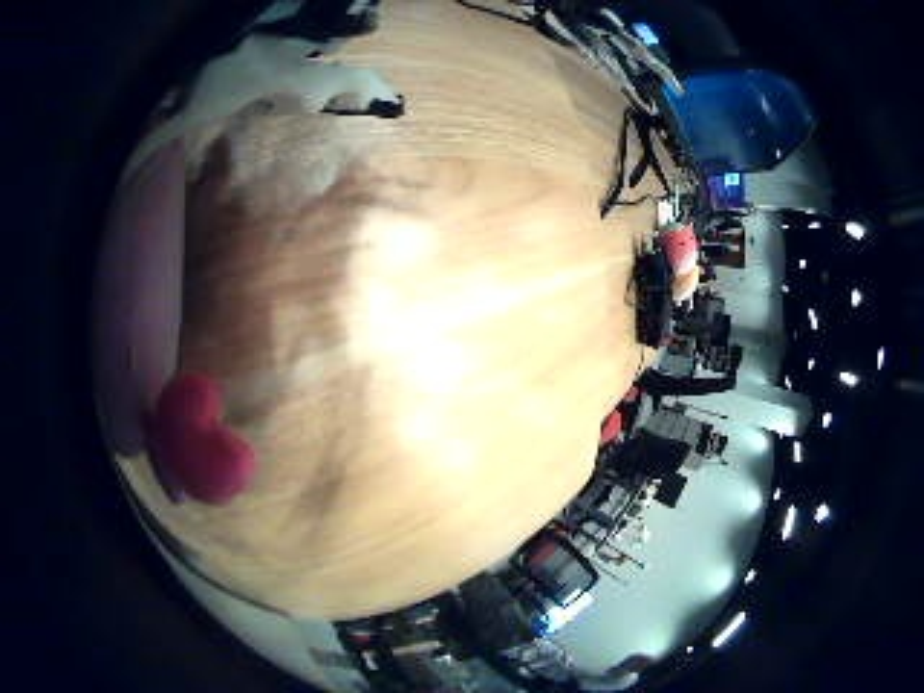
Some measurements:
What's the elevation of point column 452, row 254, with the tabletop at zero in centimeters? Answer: 0.0 centimeters
